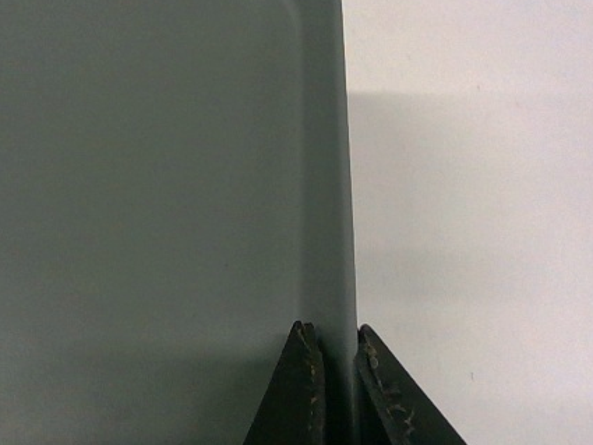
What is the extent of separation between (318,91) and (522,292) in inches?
4.41

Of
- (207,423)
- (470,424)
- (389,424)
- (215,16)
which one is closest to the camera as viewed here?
(389,424)

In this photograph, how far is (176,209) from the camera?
11.8 cm

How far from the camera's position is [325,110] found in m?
0.120

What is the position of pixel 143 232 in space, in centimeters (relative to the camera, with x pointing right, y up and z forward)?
(-3.2, -0.2, 11.5)

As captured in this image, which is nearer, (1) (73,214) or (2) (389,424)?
(2) (389,424)

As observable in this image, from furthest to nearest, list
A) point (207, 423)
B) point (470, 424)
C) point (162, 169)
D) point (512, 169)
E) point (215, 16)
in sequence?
point (512, 169) → point (470, 424) → point (215, 16) → point (162, 169) → point (207, 423)

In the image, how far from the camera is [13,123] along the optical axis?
0.413 ft

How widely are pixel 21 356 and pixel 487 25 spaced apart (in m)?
0.237

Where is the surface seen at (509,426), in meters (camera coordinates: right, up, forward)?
(0.064, -0.061, 0.171)

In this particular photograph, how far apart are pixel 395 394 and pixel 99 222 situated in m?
0.070

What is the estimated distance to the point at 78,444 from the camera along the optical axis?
0.096 m

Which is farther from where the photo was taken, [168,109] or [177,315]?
[168,109]

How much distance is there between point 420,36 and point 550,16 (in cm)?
6.5

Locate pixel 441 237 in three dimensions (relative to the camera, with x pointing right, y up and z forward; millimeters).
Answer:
(52, -5, 201)

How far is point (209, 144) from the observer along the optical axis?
127 mm

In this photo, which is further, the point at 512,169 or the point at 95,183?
the point at 512,169

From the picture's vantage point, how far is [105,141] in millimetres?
125

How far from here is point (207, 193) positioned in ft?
0.397

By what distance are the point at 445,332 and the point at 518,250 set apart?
0.043m

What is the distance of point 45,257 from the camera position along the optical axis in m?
0.111

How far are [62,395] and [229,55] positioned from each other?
8.8cm

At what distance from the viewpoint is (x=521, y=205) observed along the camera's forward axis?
0.210 meters
